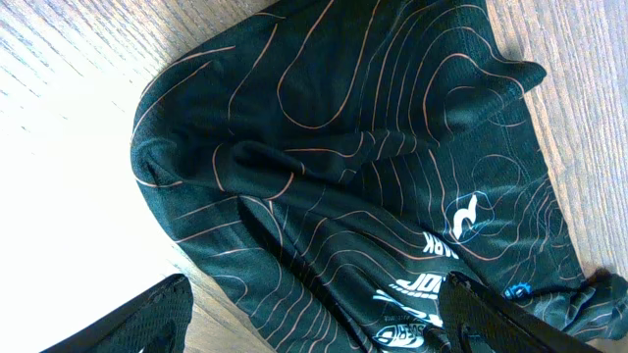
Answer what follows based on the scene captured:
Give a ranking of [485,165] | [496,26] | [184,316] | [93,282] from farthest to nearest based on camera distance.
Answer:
[485,165] → [496,26] → [93,282] → [184,316]

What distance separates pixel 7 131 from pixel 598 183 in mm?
402

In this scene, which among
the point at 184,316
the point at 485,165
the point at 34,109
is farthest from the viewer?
the point at 485,165

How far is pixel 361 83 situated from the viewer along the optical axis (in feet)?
0.551

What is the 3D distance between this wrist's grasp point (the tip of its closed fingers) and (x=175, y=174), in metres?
0.081

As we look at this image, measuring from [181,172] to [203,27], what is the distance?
62 millimetres

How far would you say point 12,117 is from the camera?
0.121 m

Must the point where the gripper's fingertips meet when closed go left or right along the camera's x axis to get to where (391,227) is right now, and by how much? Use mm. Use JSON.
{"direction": "right", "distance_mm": 46}

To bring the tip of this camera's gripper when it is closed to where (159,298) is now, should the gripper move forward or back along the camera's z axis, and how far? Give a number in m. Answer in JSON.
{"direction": "back", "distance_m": 0.019}

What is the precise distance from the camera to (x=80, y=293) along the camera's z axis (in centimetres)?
15.0

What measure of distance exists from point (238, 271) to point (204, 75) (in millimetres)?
99

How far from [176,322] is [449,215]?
18.6 cm

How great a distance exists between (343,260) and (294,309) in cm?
4.1

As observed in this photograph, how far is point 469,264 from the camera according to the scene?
0.244 metres

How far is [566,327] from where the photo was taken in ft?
1.055

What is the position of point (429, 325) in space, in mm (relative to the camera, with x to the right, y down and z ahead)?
(84, 110, 235)

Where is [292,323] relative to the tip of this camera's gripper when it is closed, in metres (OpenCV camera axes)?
(-0.013, 0.055, 0.098)

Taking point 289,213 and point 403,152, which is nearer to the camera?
point 289,213

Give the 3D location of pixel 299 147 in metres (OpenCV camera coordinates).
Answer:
(-0.008, -0.015, 0.161)

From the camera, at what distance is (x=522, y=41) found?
0.653ft

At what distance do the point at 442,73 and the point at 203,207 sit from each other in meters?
0.149

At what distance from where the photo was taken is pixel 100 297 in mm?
154

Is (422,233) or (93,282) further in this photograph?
(422,233)

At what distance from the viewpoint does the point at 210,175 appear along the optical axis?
0.462 feet

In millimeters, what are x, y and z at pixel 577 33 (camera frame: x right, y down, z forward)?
(177, -97, 214)

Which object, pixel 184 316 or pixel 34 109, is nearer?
pixel 184 316

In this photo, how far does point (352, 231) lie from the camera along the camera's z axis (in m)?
0.188
